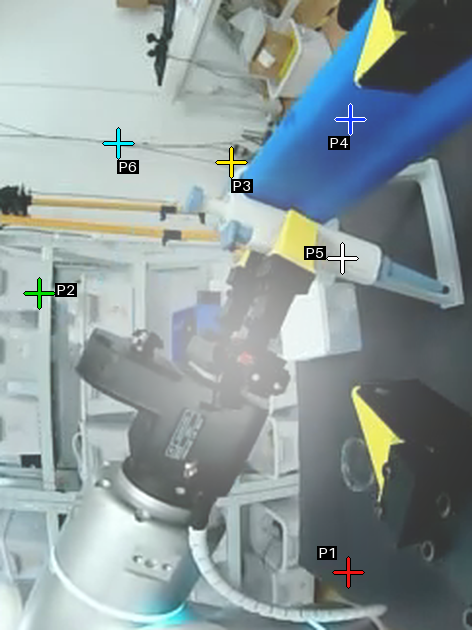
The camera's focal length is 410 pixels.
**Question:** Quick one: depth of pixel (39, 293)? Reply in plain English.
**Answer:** Measured from the camera, pixel (39, 293) is 5.5 feet away.

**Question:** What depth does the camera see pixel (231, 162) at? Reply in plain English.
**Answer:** From the viewpoint of this photo, pixel (231, 162) is 8.5 feet away.

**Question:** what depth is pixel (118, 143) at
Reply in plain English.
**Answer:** From where the picture was taken, pixel (118, 143) is about 7.7 feet away.

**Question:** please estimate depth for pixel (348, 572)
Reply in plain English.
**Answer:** The distance from the camera to pixel (348, 572) is 1.9 feet.

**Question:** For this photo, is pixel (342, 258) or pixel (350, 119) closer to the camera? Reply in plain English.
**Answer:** Checking pixel (342, 258) against pixel (350, 119), the one with less depth is pixel (350, 119).

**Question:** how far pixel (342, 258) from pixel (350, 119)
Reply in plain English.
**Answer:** The distance separating pixel (342, 258) and pixel (350, 119) is roughly 0.4 feet.

